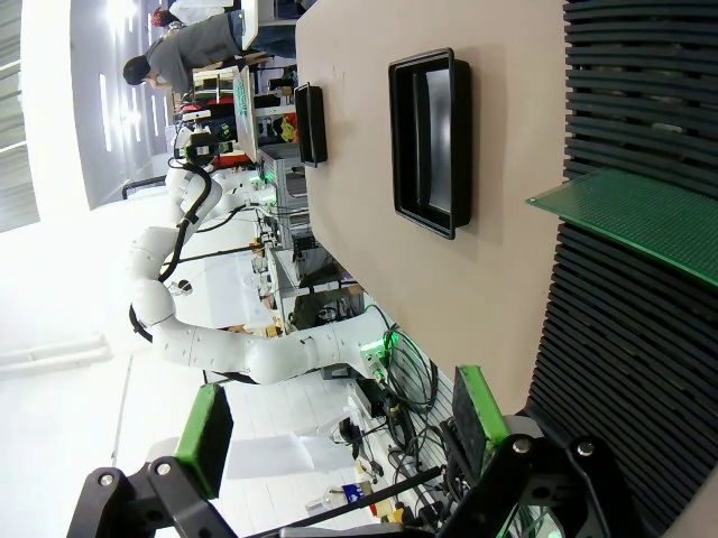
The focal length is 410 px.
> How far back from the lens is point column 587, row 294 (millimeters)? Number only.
258
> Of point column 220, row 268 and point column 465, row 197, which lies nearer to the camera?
point column 465, row 197
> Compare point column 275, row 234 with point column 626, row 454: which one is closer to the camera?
point column 626, row 454
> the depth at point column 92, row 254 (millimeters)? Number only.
3488
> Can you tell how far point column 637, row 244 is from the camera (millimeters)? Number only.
135
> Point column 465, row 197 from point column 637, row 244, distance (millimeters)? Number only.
266
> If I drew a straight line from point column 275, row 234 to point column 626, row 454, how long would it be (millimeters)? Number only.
2758
